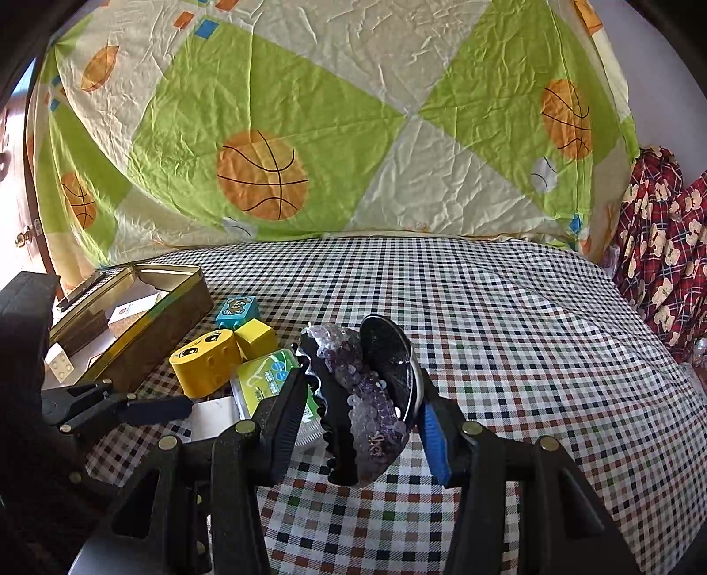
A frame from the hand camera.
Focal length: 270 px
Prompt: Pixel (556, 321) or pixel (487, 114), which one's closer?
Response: Pixel (556, 321).

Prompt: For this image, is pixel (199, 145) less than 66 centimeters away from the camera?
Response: Yes.

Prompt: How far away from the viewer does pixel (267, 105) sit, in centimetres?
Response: 31.5 centimeters.

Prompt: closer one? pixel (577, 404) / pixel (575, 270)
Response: Pixel (577, 404).

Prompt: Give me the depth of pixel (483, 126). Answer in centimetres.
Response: 32.8 centimeters.

